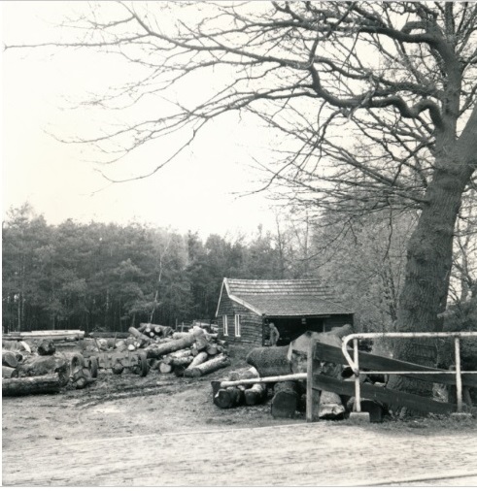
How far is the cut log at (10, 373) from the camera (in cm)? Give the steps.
Edge pixels: (1, 372), (17, 372)
Real size: about 35.8 cm
Size in the image = 17 - 1 = 16 px
Focal length: about 540 px
Distance from the camera = focal length * real size / size in the image = 540 * 35.8 / 16 = 1208.2 cm
